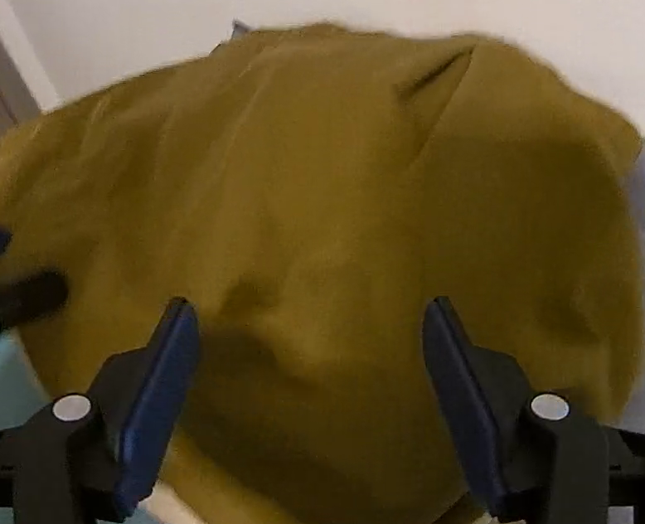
[request] How far does the camera sit from point (600, 332)?
A. 14.5 cm
B. 7.9 cm
[reply] A. 14.5 cm
[request] Looking at this photo, what's the depth of point (598, 208)?
A. 71.7 cm
B. 16.0 cm
C. 7.6 cm
D. 33.9 cm
[reply] B. 16.0 cm
[request] Estimate how far point (540, 208) lies from point (600, 332) in the physical scene.
A. 2.5 cm
B. 4.7 cm
[reply] B. 4.7 cm
[request] Could you estimate how far point (322, 181) is from the camera?
A. 18.2 cm
B. 8.4 cm
C. 39.5 cm
[reply] A. 18.2 cm
